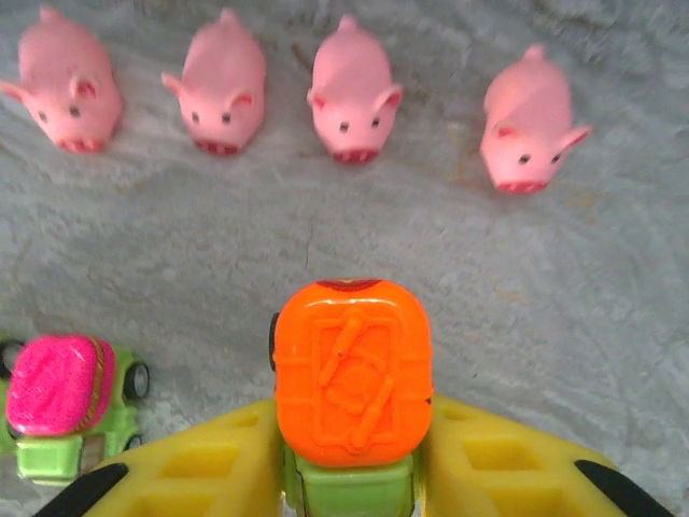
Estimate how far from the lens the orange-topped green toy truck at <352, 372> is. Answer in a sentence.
The distance between the lens and the orange-topped green toy truck at <352, 372> is 0.068 m.

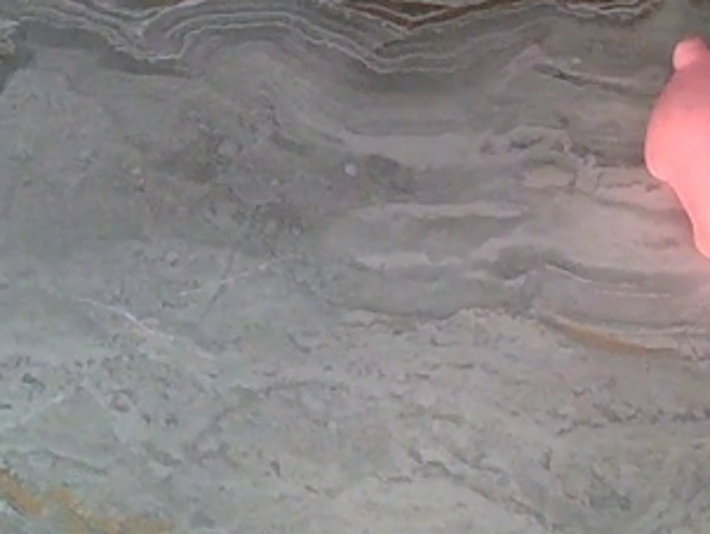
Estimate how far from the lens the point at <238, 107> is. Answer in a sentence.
The distance between the lens and the point at <238, 107> is 0.191 m.

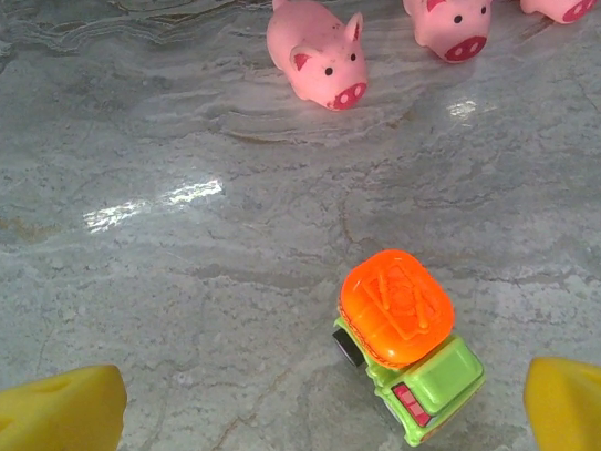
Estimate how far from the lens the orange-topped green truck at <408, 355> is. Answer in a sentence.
The distance between the lens and the orange-topped green truck at <408, 355> is 0.110 m.

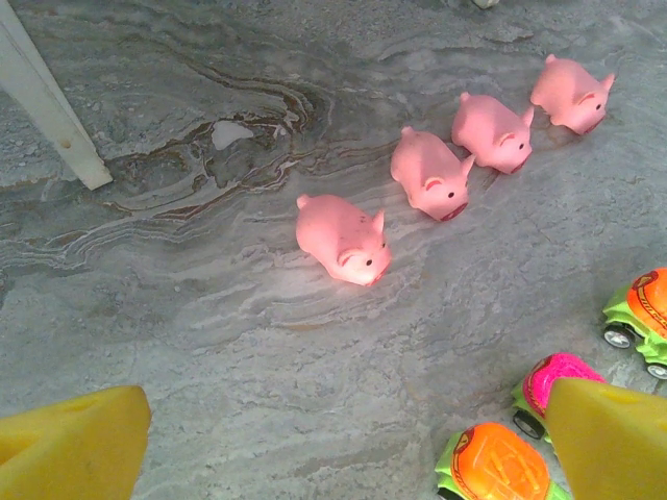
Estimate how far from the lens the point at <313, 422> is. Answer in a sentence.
The distance between the lens and the point at <313, 422> is 0.168 m.

